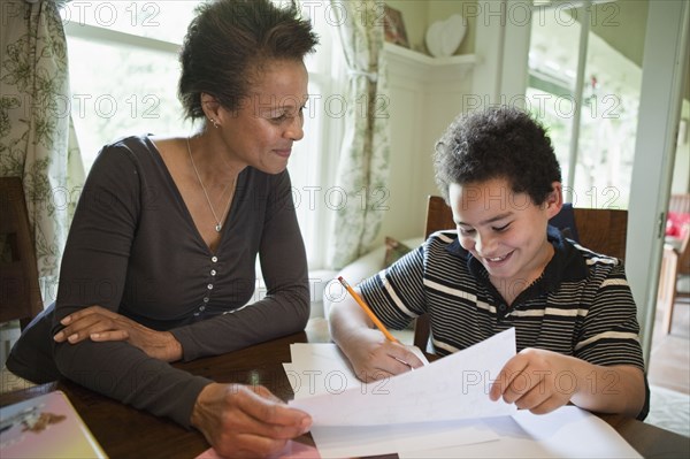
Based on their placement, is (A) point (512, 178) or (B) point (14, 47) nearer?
(A) point (512, 178)

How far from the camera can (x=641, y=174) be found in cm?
214

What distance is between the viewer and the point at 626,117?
2.19m

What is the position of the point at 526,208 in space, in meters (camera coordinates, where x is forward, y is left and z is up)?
(0.94, -0.33, 0.04)

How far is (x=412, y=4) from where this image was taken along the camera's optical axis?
289 cm

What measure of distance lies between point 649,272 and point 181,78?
6.51 feet

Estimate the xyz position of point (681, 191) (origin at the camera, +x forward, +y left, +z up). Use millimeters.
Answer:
(5164, -3338, 377)

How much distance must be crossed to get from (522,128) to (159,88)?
152 cm

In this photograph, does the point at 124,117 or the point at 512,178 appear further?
the point at 124,117

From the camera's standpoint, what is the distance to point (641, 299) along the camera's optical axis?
219 centimetres

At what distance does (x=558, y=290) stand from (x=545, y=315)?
0.18ft

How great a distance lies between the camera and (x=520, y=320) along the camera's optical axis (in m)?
1.01

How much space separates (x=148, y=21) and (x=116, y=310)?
137 cm

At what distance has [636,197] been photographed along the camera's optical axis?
7.09ft

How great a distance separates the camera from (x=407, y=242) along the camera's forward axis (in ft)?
9.03

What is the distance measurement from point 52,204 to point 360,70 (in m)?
1.45

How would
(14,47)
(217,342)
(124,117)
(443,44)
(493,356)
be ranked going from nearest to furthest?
1. (493,356)
2. (217,342)
3. (14,47)
4. (124,117)
5. (443,44)

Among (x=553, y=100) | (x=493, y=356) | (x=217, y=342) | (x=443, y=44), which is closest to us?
(x=493, y=356)

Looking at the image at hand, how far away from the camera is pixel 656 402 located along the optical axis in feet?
8.04

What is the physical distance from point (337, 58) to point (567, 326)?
6.36 ft

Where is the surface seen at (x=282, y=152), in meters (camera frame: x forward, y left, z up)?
(1.13, 0.14, 0.17)

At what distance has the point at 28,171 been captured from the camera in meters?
1.49

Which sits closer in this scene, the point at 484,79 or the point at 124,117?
the point at 124,117
